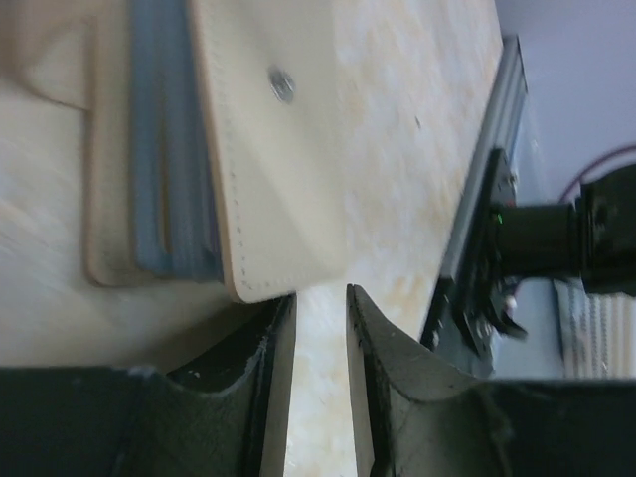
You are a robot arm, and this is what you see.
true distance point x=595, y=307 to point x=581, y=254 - 42.5 centimetres
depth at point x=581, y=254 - 30.6 centimetres
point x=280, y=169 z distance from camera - 10.8 centimetres
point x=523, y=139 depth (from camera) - 52.7 centimetres
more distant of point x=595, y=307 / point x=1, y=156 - Point x=595, y=307
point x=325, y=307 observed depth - 17.6 centimetres
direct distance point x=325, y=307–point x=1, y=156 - 12.1 centimetres
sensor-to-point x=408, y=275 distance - 24.5 centimetres
